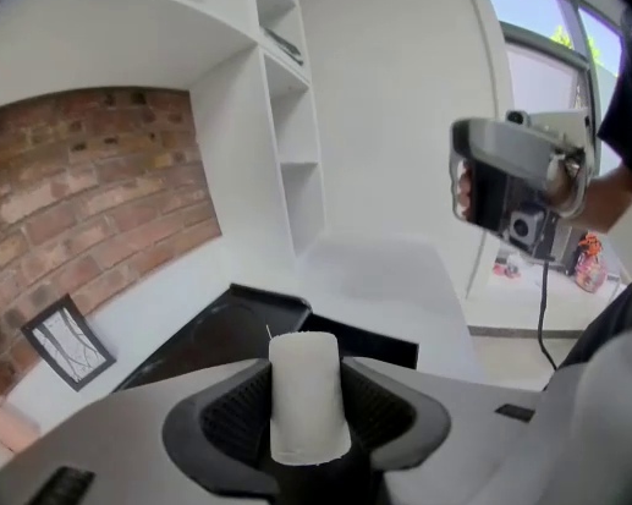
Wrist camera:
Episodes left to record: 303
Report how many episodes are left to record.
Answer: There are 303 episodes left to record.
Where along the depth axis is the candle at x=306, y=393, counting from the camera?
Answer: roughly 8.7 cm
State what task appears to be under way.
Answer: A gripper is holding a white candle, apparently to move or place it.
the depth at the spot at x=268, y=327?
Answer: roughly 19.8 cm
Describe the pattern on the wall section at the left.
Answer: Reddish-brown brickwork
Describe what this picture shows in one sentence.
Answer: A black-fingered gripper holds a white candle near white shelving, a brick wall section and a dark tray-like object, while a person at the right holds another handheld device.
